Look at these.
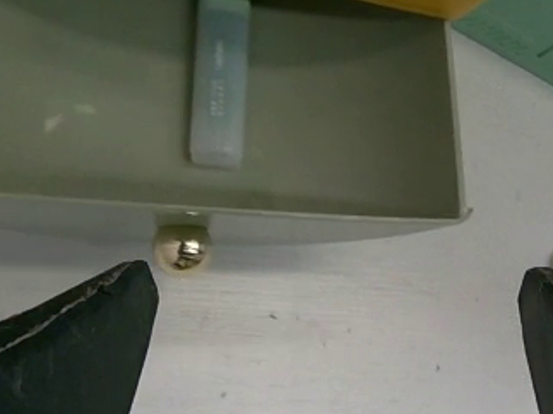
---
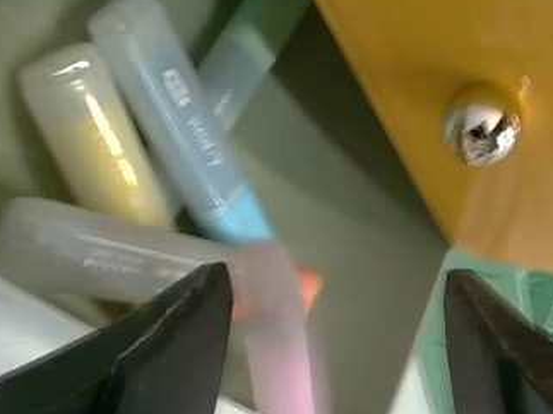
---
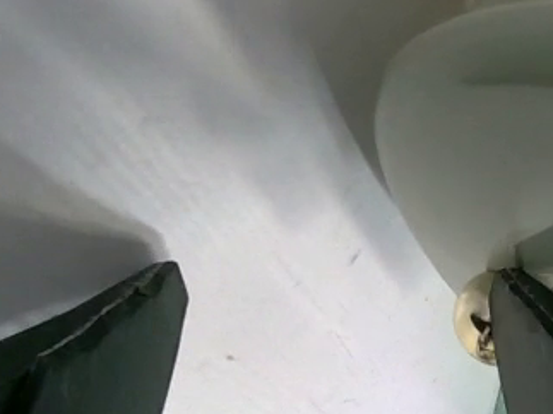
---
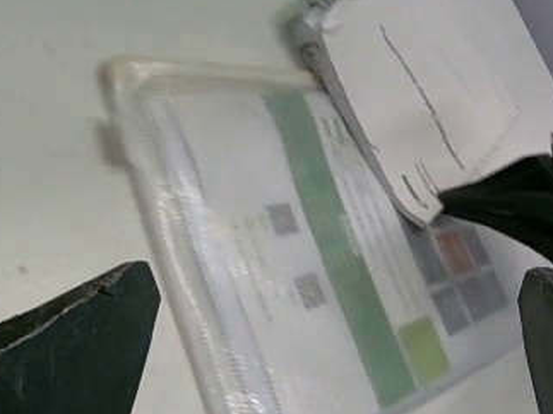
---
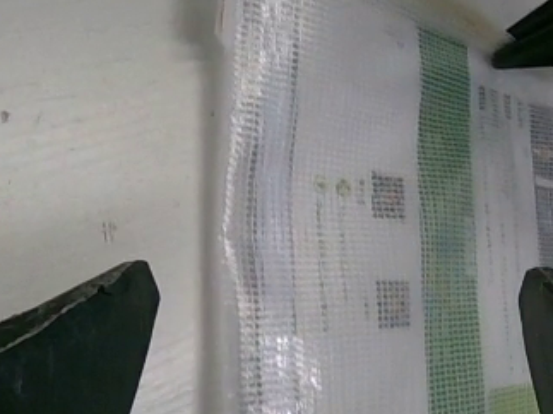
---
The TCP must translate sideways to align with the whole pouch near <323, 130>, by 1.0 centimetres to the left.
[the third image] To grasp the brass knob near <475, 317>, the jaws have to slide right.
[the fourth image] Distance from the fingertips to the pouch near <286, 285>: 23.6 centimetres.
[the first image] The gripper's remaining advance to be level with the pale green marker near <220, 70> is 15.8 centimetres.
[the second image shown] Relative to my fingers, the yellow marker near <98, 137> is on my left.
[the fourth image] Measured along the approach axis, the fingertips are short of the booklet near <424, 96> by 33.3 centimetres.
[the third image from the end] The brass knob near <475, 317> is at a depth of 16.5 centimetres.
